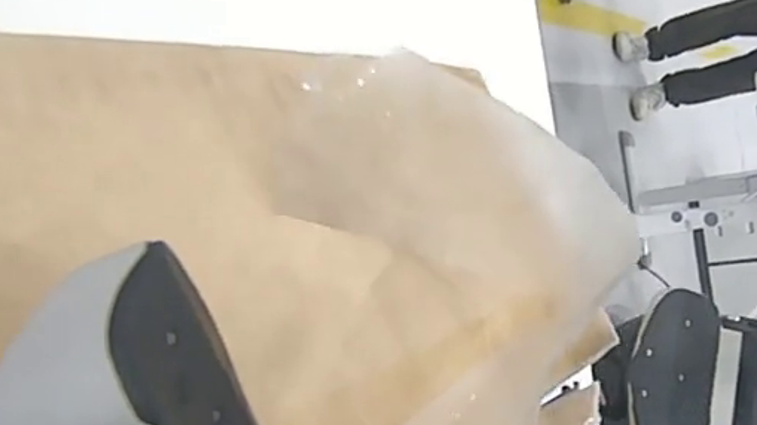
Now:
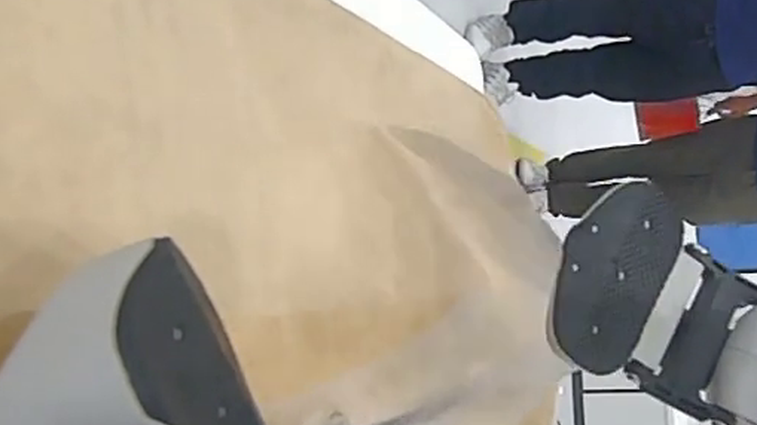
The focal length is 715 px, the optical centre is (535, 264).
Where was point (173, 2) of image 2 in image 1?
out of view
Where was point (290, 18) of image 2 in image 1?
[105, 99]
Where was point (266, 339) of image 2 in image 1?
out of view
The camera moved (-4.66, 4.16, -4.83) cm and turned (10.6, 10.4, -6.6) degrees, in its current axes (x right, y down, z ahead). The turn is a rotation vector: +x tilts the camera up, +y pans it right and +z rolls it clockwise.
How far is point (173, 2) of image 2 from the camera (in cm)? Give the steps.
In image 1: out of view, so can't triangulate
Estimated depth ≈ 13.7 cm
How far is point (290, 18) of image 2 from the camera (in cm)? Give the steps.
In image 1: (105, 99)
Lens distortion: too large to triangulate
Estimated depth ≈ 17.5 cm
